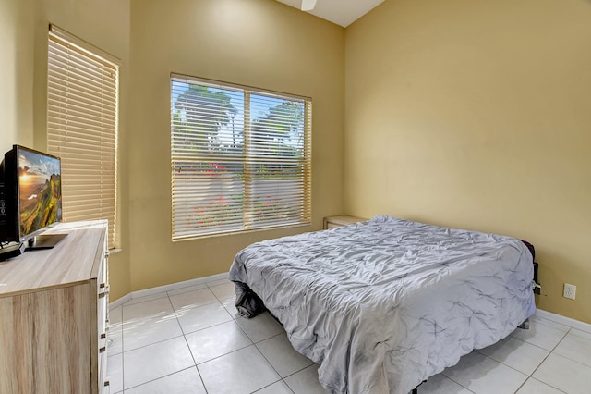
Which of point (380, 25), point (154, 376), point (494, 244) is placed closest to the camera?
point (154, 376)

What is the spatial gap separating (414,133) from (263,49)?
2.16 meters

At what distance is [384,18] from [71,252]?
4189mm

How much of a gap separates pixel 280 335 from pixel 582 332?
2.40 metres

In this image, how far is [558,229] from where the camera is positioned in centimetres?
231

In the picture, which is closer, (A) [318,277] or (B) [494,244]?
(A) [318,277]

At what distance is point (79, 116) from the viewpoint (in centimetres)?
234

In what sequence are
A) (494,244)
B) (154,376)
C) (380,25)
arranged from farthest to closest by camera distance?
(380,25), (494,244), (154,376)

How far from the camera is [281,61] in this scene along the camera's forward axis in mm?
3650

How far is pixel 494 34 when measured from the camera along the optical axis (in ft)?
8.69

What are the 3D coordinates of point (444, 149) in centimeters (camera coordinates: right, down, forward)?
(167, -53, 309)

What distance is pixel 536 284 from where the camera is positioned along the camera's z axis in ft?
7.60

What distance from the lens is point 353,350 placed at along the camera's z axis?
1.32 metres

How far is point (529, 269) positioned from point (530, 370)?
73 centimetres

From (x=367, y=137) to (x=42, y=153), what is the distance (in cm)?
352

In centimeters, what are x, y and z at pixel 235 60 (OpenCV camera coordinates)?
(-73, -163, 330)

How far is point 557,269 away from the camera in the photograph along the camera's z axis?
7.66 ft

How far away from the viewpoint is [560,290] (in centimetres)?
233

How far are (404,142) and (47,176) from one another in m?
3.46

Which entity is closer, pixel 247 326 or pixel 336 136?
pixel 247 326

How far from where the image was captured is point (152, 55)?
2834mm

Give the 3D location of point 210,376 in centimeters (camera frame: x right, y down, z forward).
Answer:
(-54, 114, 175)

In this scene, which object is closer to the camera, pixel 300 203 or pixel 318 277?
pixel 318 277
